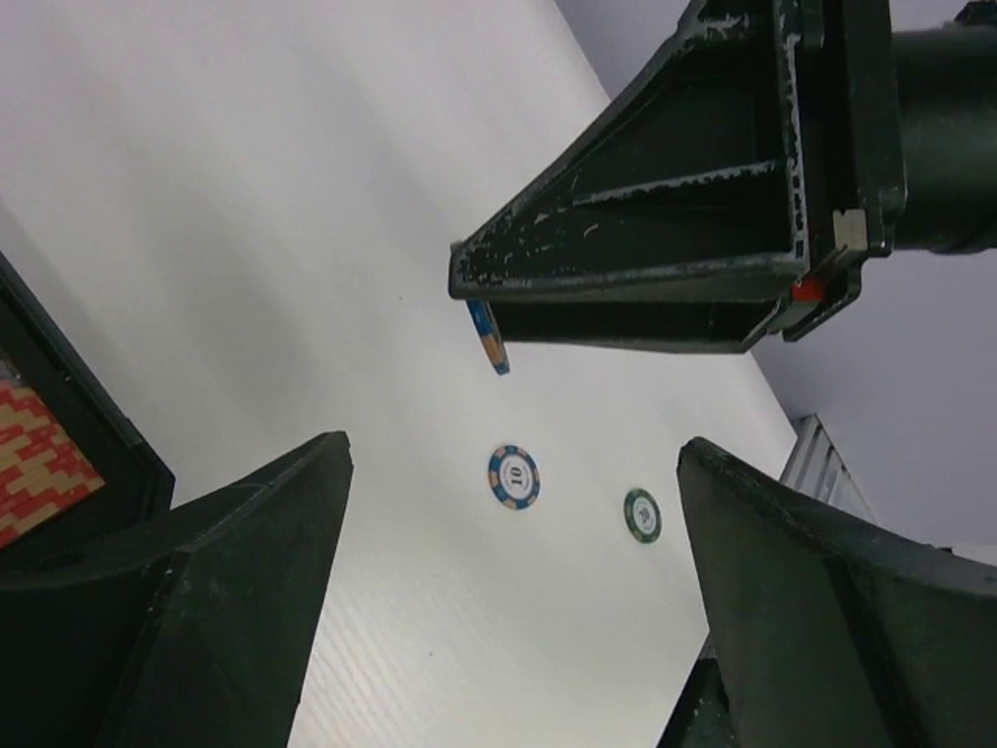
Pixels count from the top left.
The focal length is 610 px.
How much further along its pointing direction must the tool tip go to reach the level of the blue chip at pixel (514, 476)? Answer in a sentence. Only counting the approach direction, the blue chip at pixel (514, 476) is forward of the fingertip plane by 11.5 cm.
